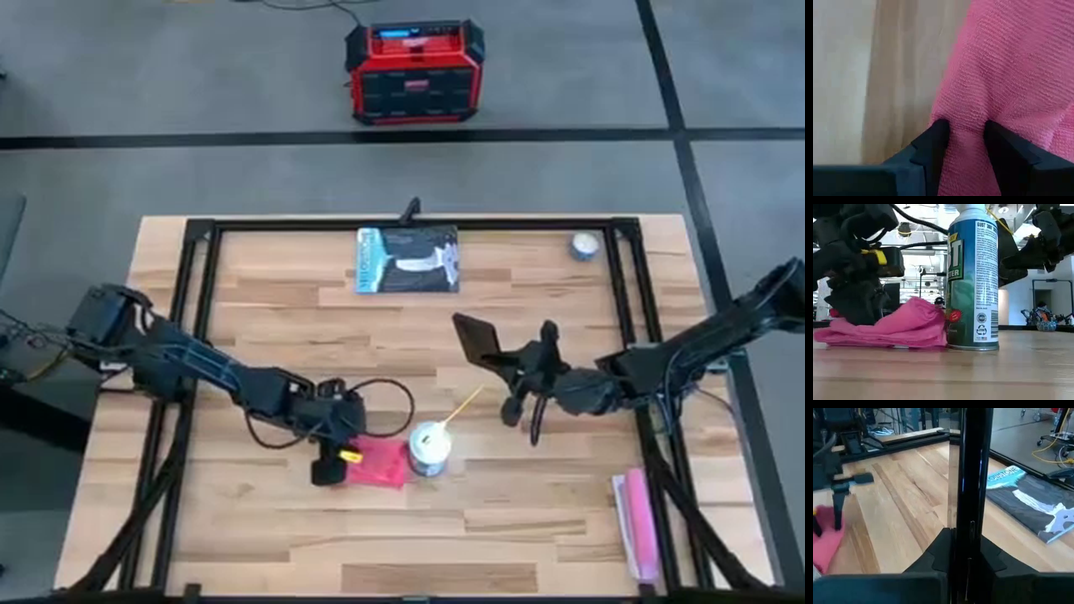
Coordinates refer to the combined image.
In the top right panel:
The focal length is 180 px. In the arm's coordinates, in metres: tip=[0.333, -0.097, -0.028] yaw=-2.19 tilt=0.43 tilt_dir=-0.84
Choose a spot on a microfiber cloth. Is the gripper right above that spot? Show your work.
Microfiber cloth: pixel (1019, 81)
Going straight down, the gripper lands at: (966, 130)
Offset right in the picture ≈ 0.024 m
Offset up in the picture ≈ 0.027 m
Picture right, in the arm's axes = (cos(yaw), sin(yaw)) = (cos(-2.19), sin(-2.19)) = (-0.580, -0.814)
Picture up, in the arm's axes = (-sin(yaw), cos(yaw)) = (0.814, -0.580)
Move = offset right × picture right + offset up × picture up = 0.024 × (-0.580, -0.814) + 0.027 × (0.814, -0.580) = (0.008, -0.035) m
Target = tip + move = (0.333, -0.097) + (0.008, -0.035) = (0.341, -0.132) m
Distance to move = √(0.008² + (-0.035)²) = 0.036 m
Lined up (within 0.02 m)? 0.036 ≥ 0.02, so no
